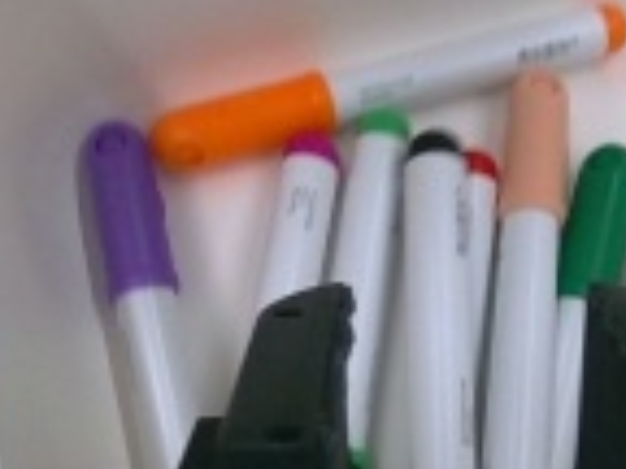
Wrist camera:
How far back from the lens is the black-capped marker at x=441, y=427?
8.3 inches
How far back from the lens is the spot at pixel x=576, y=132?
10.2 inches
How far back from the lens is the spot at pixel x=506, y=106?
10.1 inches
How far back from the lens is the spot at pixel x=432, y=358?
8.6 inches
